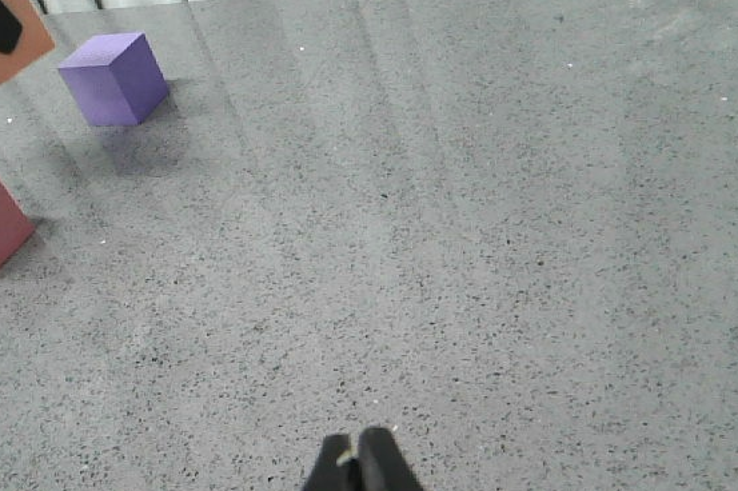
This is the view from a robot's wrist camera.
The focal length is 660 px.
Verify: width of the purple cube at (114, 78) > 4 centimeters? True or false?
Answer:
true
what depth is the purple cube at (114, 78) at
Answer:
Looks like 58.1 centimeters.
